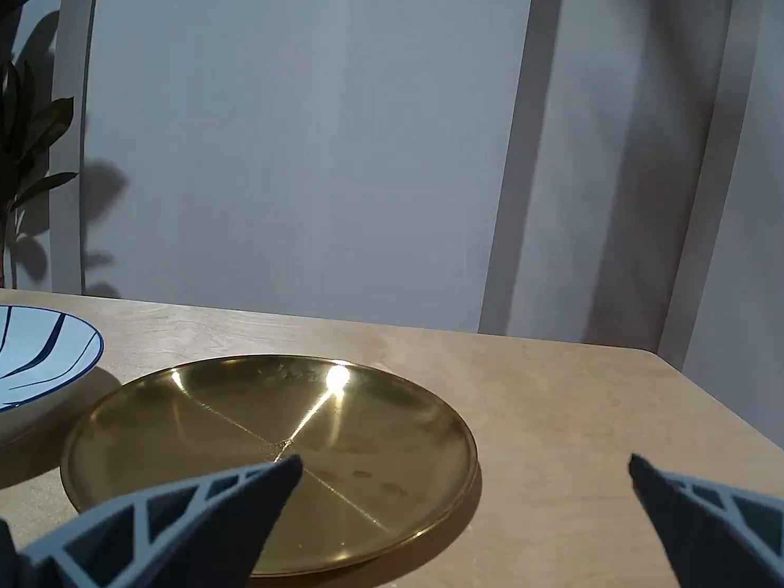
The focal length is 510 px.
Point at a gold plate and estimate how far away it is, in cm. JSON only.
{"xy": [389, 456], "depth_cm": 30.9}
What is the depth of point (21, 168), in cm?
119.2
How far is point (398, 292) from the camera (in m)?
1.564
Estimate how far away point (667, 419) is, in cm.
43.4
